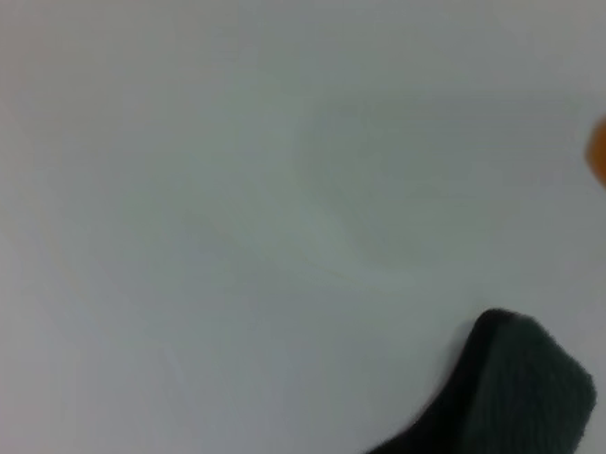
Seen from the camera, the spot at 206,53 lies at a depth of 0.278 m.
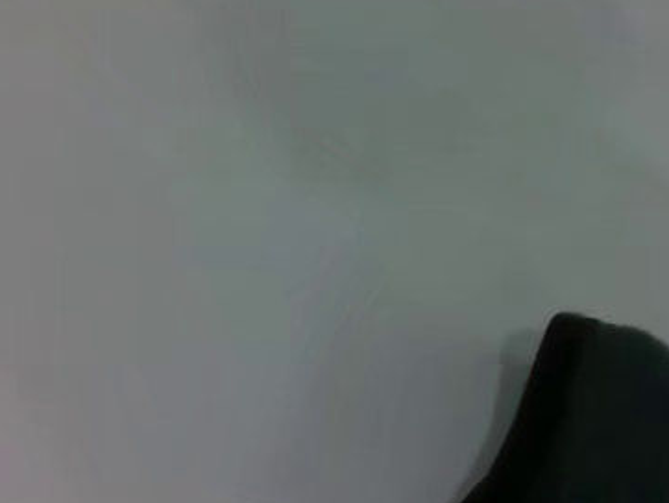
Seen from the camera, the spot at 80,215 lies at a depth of 0.234 m.
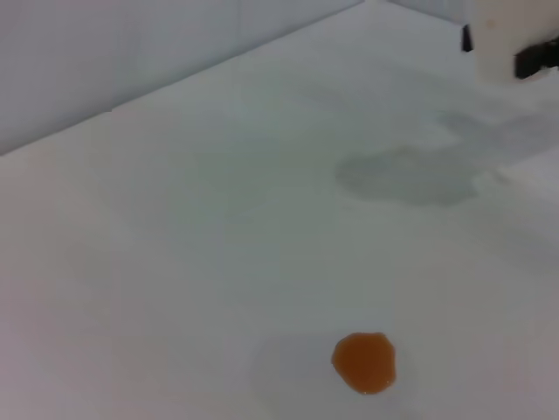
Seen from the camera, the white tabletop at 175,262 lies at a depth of 0.396 m.
